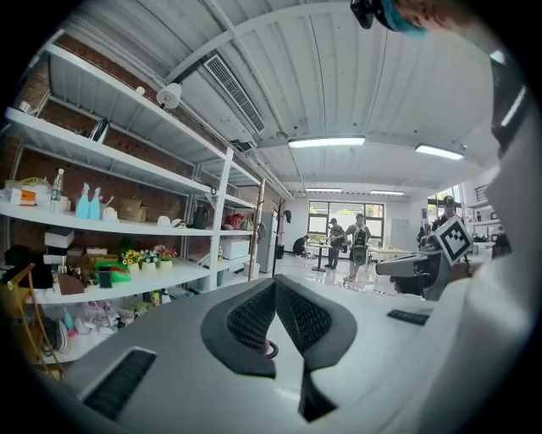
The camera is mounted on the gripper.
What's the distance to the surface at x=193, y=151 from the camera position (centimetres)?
121.0
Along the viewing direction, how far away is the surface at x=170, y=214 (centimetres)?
135.5
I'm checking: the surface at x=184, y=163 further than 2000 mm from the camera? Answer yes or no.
no
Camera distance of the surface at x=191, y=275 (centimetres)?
100.5
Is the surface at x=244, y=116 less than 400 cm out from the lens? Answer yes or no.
yes
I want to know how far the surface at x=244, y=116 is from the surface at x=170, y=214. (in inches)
65.8
